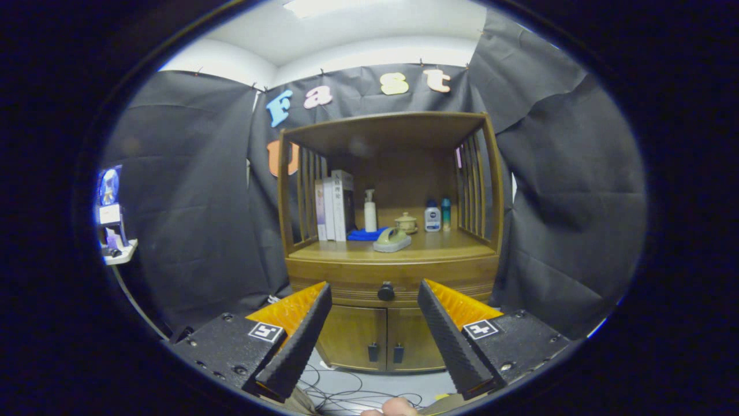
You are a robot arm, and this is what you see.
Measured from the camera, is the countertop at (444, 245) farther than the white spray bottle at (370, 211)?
nope

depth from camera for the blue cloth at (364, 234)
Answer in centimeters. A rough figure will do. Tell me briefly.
The depth is 64 centimeters.

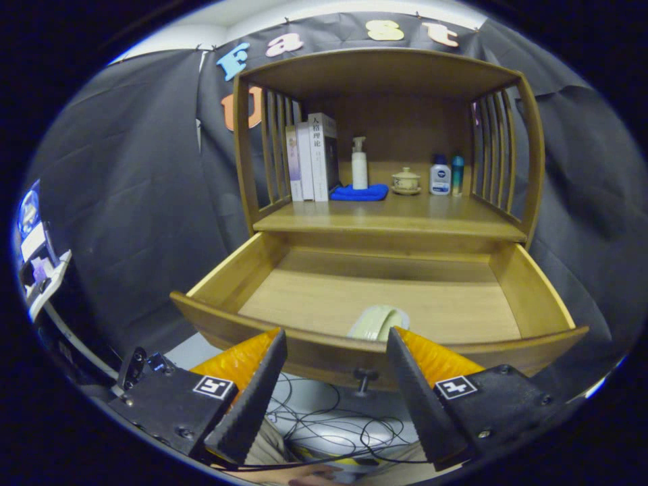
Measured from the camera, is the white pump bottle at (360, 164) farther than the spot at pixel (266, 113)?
yep

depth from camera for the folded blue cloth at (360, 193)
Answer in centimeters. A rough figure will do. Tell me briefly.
The depth is 55 centimeters.

